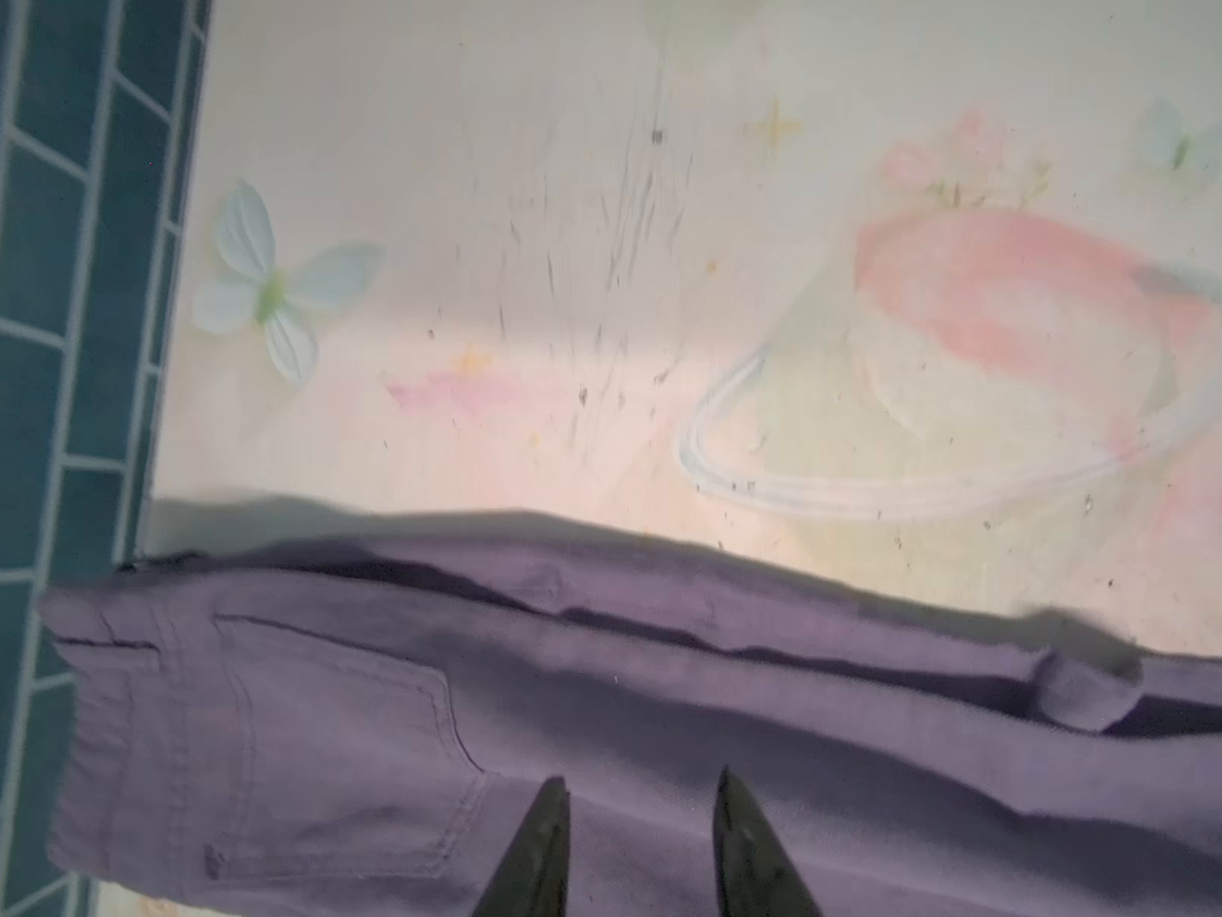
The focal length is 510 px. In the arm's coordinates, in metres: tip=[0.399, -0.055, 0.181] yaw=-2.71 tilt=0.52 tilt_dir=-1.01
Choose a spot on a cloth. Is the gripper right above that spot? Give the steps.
Cloth: pixel (333, 701)
Where the gripper would land: (657, 622)
Offset right in the picture ≈ -0.157 m
Offset up in the picture ≈ -0.032 m
Picture right, in the arm's axes = (cos(yaw), sin(yaw)) = (cos(-2.71), sin(-2.71)) = (-0.908, -0.418)
Picture up, in the arm's axes = (-sin(yaw), cos(yaw)) = (0.418, -0.908)
Move = offset right * picture right + offset up * picture up = -0.157 * (-0.908, -0.418) + (-0.032) * (0.418, -0.908) = (0.129, 0.095) m
Target = tip + move = (0.399, -0.055) + (0.129, 0.095) = (0.528, 0.040) m
Distance to move = sqrt(0.129^2 + 0.095^2) = 0.160 m
Lined up (within 0.02 m)? 0.160 >= 0.02, so no
